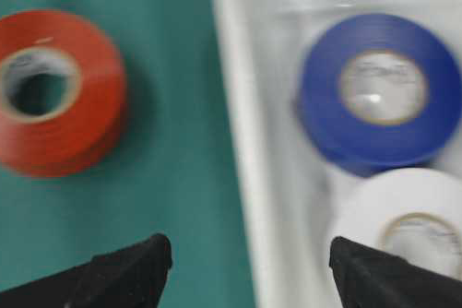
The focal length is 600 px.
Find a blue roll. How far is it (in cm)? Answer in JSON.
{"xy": [371, 51], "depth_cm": 27.0}
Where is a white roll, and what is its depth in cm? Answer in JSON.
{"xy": [421, 216], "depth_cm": 25.0}
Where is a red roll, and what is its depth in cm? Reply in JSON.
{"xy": [57, 143], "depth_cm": 25.3}
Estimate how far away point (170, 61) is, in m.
0.287
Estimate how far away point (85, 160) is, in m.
0.263
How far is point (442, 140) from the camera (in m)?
0.260
